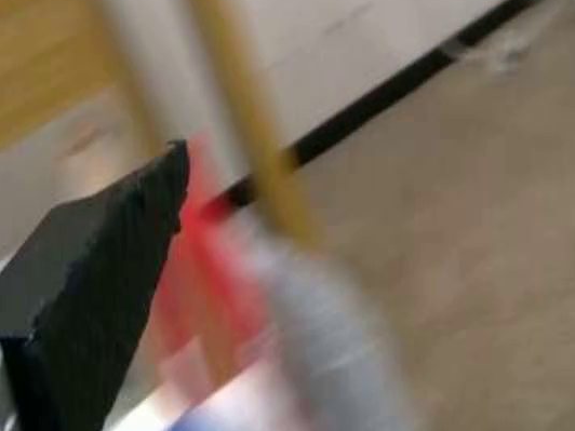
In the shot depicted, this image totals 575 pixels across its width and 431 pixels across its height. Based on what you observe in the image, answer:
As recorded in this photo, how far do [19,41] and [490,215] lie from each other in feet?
2.186

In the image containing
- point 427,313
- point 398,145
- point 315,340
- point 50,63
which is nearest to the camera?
point 315,340

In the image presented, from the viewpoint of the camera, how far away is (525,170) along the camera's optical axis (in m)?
0.865

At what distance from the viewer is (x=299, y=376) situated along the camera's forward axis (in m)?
0.195

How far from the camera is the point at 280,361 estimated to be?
0.200 metres

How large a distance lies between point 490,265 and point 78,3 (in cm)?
58.1

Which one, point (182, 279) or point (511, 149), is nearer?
point (182, 279)

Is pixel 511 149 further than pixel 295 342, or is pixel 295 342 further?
pixel 511 149

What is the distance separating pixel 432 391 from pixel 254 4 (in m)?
0.807

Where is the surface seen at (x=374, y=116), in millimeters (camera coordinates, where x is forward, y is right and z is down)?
(1323, 224, -190)

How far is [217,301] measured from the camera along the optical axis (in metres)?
0.215

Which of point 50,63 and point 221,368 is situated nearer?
point 221,368

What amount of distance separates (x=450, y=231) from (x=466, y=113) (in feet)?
1.141

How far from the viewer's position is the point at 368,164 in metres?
1.153

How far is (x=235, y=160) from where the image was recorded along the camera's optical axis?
4.294 ft

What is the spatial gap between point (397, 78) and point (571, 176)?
23.41 inches

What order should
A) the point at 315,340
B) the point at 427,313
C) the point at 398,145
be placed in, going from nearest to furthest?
1. the point at 315,340
2. the point at 427,313
3. the point at 398,145

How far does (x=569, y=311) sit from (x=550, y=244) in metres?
0.114

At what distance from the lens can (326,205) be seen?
1110 millimetres

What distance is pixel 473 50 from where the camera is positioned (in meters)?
1.346

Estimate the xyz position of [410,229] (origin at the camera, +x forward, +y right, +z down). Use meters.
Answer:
(0.909, 0.217, 0.019)

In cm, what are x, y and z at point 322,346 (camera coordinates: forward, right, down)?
(19.1, 1.3, 3.5)

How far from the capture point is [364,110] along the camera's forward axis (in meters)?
1.314
